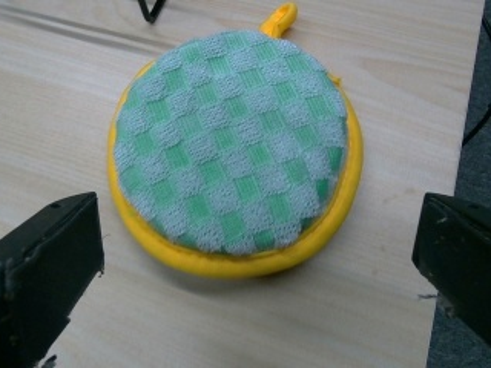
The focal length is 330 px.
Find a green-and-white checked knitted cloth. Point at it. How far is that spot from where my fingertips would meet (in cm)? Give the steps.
Where the fingertips would meet: at (254, 203), depth ≈ 11.2 cm
Green-and-white checked knitted cloth: at (229, 149), depth ≈ 14.0 cm
Ahead = object depth − fingertip depth = 14.0 − 11.2 = 2.8 cm
Right of the fingertips ≈ -0.8 cm
Down from the fingertips ≈ -2.1 cm
Straight-line distance = √(ahead² + right² + down²) = √(2.8² + (-0.8)² + (-2.1)²) = 3.6 cm
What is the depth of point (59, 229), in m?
0.072
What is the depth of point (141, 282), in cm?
15.6
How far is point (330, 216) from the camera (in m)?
0.140
